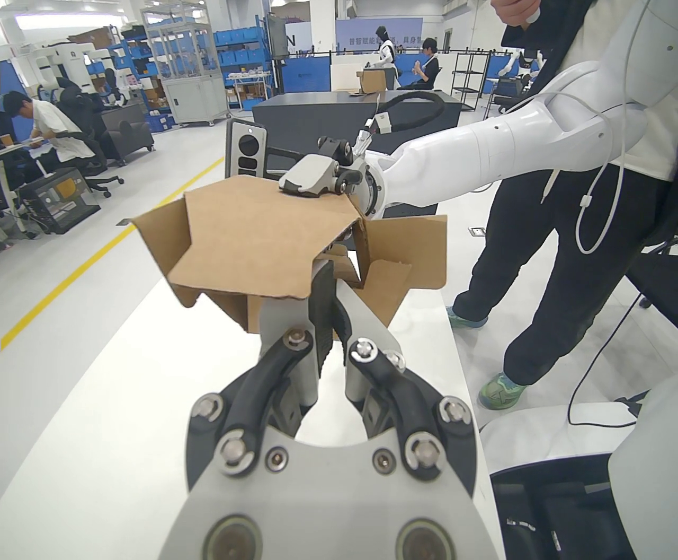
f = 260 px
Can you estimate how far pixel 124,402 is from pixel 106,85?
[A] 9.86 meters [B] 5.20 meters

B

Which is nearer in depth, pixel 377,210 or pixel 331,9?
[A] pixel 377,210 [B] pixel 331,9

A

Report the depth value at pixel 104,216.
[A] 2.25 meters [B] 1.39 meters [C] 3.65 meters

A

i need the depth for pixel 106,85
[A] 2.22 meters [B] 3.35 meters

B

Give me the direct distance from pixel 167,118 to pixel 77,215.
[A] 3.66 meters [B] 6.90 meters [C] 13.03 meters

A

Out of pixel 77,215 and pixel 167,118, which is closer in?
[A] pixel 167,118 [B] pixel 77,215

B

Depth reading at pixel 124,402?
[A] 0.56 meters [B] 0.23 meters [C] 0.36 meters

C

